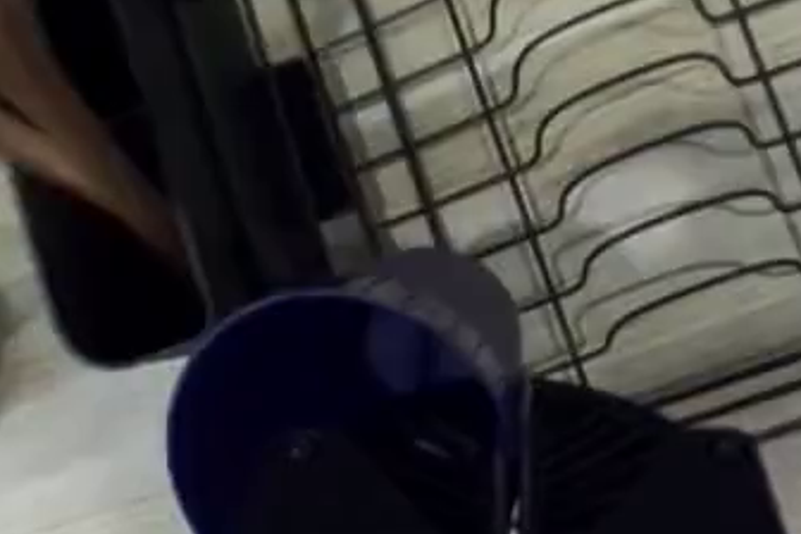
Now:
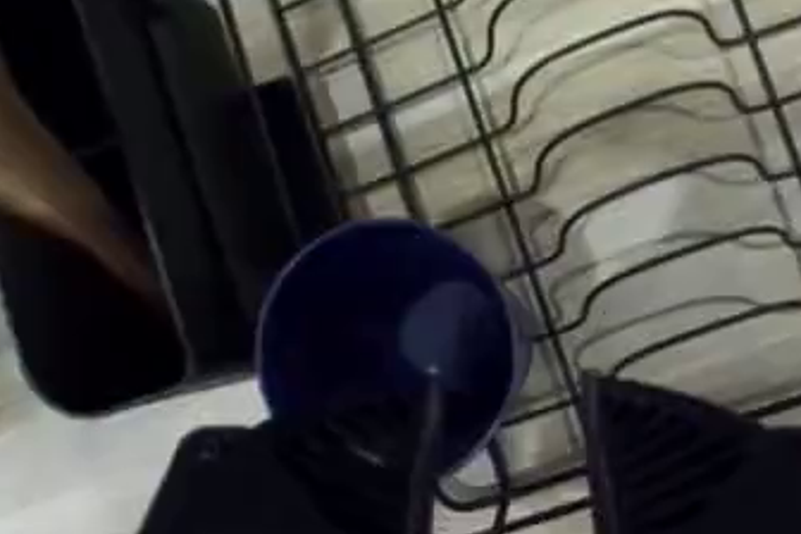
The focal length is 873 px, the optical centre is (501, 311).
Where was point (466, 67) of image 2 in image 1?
[469, 47]
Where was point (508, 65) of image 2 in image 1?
[509, 44]
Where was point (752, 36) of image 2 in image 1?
[741, 12]
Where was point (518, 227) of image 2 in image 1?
[520, 197]
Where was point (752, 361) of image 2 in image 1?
[746, 322]
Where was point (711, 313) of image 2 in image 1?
[706, 274]
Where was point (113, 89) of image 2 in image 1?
[139, 58]
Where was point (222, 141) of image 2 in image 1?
[239, 114]
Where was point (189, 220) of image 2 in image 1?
[209, 182]
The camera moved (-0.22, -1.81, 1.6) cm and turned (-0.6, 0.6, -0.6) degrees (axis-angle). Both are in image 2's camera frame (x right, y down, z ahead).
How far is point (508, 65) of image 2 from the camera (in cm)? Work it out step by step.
Same point in image 1: (509, 44)
Lens distortion: small
Without the rotation = (509, 44) rotated by (0.6, -0.6, 0.6) degrees = (503, 34)
Disparity in y = 34 - 65 = -31 px
Pixels from centre = 34 - 311 = -277 px
Depth = (focal length × move down - pixels from centre × move ahead) / disparity = (873 × (-1.81) - (-277) × 1.6) / (-31) = (-1580.13 - (-443.2)) / (-31) = -1136.93 / (-31) = 36.7 cm
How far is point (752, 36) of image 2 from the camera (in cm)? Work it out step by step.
Same point in image 1: (741, 12)
Lens distortion: small
Without the rotation = (741, 12) rotated by (0.6, -0.6, 0.6) degrees = (735, 5)
Disparity in y = 5 - 36 = -31 px
Pixels from centre = 5 - 311 = -306 px
Depth = (focal length × move down - pixels from centre × move ahead) / disparity = (873 × (-1.81) - (-306) × 1.6) / (-31) = (-1580.13 - (-489.6)) / (-31) = -1090.53 / (-31) = 35.2 cm
